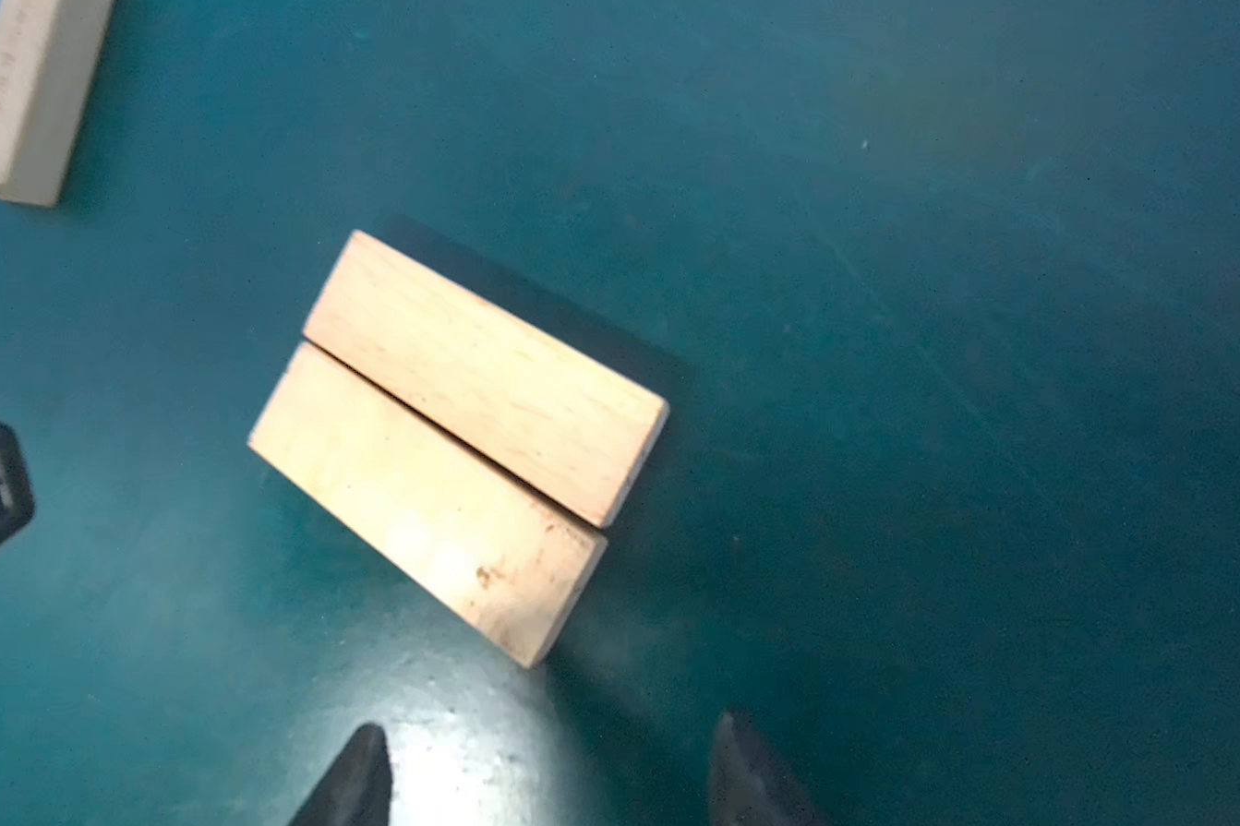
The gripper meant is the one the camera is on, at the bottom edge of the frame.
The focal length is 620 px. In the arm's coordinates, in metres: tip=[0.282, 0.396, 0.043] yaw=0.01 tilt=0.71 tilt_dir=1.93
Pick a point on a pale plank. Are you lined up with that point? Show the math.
Pale plank: pixel (538, 406)
Where the gripper would land if lowered straight down: (564, 702)
Error right in the image ≈ 0.000 m
Error up in the image ≈ 0.053 m
Image right, in the arm's axes = (cos(yaw), sin(yaw)) = (cos(0.01), sin(0.01)) = (1.000, 0.010)
Image up, in the arm's axes = (-sin(yaw), cos(yaw)) = (-0.010, 1.000)
Move = error right × image right + error up × image up = 0.000 × (1.000, 0.010) + 0.053 × (-0.010, 1.000) = (-0.001, 0.053) m
New position = tip + move = (0.282, 0.396) + (-0.001, 0.053) = (0.281, 0.449) m
Distance to move = √((-0.001)² + 0.053²) = 0.053 m
Lined up (within 0.02 m)? 0.053 ≥ 0.02, so no
